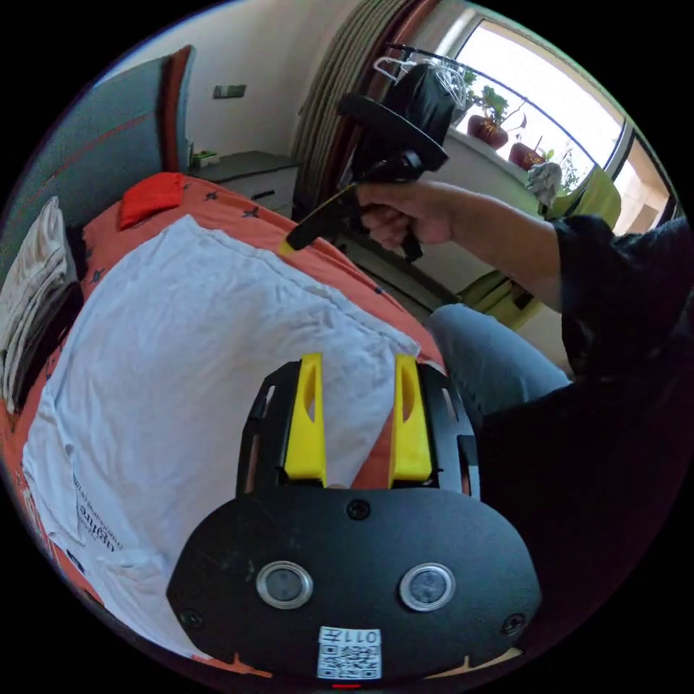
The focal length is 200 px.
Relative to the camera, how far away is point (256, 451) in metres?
0.07

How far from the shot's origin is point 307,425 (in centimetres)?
7.7

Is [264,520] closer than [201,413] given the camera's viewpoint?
Yes

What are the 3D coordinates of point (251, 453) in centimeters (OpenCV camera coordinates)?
(-3.9, 3.8, 6.6)

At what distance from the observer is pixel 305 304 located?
0.27 meters

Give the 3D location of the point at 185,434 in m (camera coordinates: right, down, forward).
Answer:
(-0.168, 0.081, 0.153)

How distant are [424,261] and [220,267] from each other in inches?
52.08

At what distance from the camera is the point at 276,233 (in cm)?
31.9

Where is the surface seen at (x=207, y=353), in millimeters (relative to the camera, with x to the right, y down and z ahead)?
(-167, 0, 200)

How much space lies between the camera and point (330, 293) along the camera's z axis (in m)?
0.28

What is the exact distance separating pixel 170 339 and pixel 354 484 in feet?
0.92

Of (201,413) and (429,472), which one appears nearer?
(429,472)

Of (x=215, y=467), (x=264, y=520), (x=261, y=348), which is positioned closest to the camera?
(x=264, y=520)

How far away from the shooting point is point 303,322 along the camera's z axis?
0.25 metres

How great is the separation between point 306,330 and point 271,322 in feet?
0.15

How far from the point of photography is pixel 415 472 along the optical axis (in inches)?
2.38

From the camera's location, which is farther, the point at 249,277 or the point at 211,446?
the point at 249,277

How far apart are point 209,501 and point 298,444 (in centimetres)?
17.0

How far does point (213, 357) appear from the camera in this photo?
0.20 m

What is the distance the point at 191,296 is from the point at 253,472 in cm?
27.9

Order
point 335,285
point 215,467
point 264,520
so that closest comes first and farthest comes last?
point 264,520, point 215,467, point 335,285

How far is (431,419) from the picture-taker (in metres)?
0.08

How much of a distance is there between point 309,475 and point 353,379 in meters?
0.18
